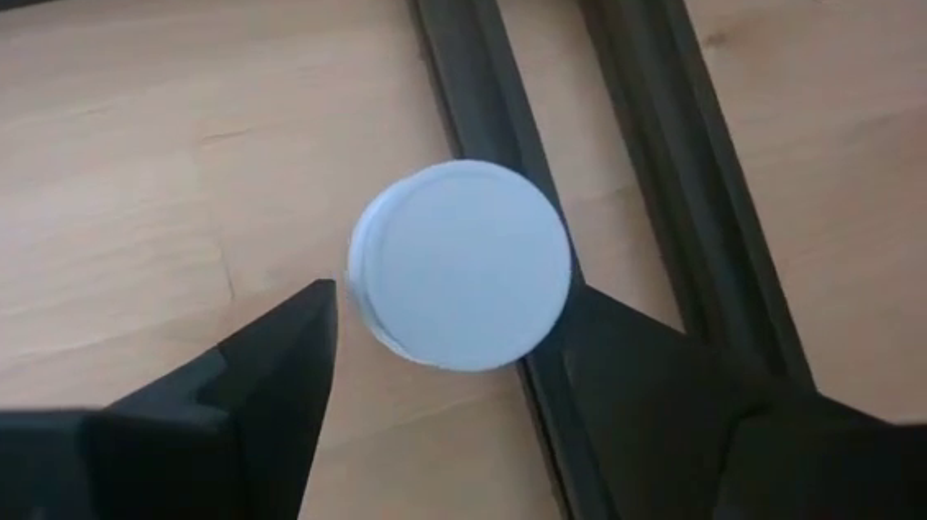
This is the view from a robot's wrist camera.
Moving forward 3 cm along where it's aimed, does the hand stay short of the black table frame rail @ x=484, y=79?

Yes

Does the robot need to move its hand up or down, as its camera sees things, to point at the sixth bottle @ x=460, y=264?

Up

Fingertips: closer than 4 cm to the white cap @ x=534, y=299?

Yes

Vertical misalignment, gripper frame, to the black table frame rail @ x=484, y=79: how much and which way (cm)?

4.1 cm up

